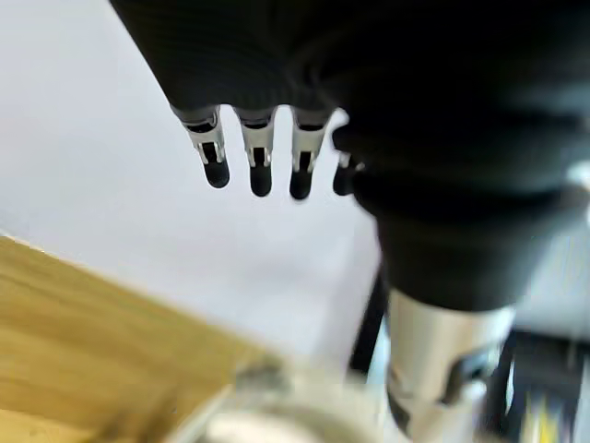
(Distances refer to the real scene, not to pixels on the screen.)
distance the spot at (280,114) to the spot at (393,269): 25.2 cm
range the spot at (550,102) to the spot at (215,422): 18.0 cm
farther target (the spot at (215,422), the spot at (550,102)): the spot at (215,422)
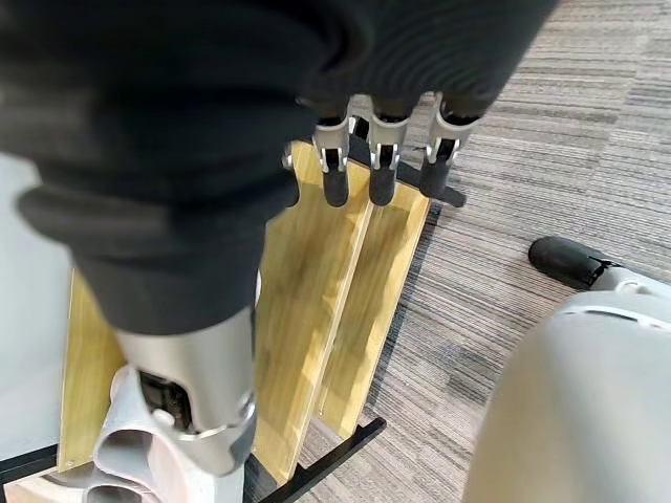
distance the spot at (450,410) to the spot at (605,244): 38.7 cm
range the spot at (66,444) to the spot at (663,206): 89.2 cm
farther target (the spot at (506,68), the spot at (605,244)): the spot at (605,244)
